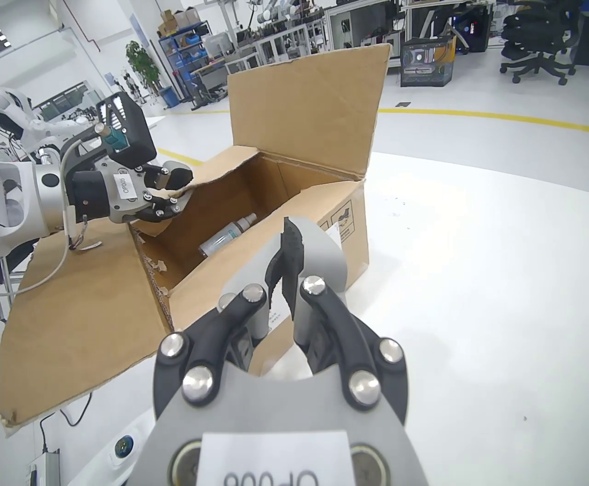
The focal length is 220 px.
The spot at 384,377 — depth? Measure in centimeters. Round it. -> around 7 cm
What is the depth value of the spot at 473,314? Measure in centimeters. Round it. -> around 26 cm
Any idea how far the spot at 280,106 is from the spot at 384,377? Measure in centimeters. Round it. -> around 34 cm
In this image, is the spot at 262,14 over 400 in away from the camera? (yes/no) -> no
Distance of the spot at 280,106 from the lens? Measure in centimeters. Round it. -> around 31 cm
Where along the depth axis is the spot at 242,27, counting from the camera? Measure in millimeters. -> around 4611 mm
